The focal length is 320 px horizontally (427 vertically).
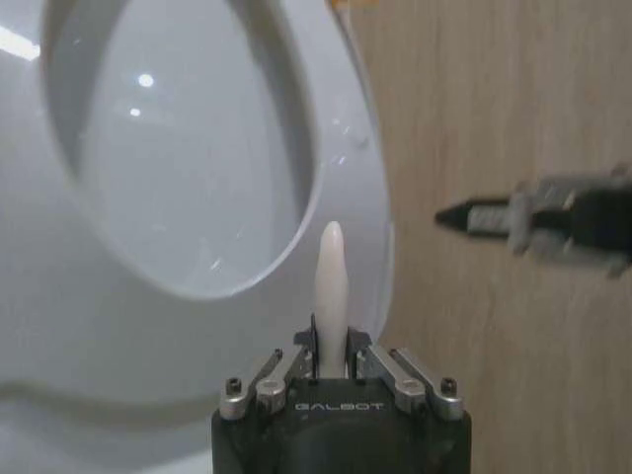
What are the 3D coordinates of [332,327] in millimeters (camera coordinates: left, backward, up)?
(-9, -188, -38)

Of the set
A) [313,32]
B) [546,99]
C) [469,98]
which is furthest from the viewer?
[469,98]

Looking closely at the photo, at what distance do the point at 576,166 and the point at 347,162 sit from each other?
408mm

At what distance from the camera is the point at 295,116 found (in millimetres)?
366

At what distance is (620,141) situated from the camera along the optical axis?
0.443m

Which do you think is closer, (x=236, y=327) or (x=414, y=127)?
(x=236, y=327)

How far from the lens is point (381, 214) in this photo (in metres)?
0.325

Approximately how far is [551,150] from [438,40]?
0.290m

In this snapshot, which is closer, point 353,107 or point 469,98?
point 353,107

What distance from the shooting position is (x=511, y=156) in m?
0.557

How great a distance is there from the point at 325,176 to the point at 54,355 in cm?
21.8

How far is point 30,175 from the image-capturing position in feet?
0.581

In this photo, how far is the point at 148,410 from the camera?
0.209m

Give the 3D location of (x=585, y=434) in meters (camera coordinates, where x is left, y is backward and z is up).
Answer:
(-0.395, -0.465, -0.213)

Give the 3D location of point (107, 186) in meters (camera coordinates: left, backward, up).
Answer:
(0.166, -0.254, 0.033)

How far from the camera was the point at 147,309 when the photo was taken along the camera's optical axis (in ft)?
0.682

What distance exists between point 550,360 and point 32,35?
26.27 inches

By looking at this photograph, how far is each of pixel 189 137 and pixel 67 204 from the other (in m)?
0.139

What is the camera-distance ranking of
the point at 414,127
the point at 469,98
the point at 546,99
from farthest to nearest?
the point at 414,127, the point at 469,98, the point at 546,99

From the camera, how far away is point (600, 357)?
45.4cm

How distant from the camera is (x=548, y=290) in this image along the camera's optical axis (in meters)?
0.509

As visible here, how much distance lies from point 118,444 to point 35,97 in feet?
0.539

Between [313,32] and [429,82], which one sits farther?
[429,82]
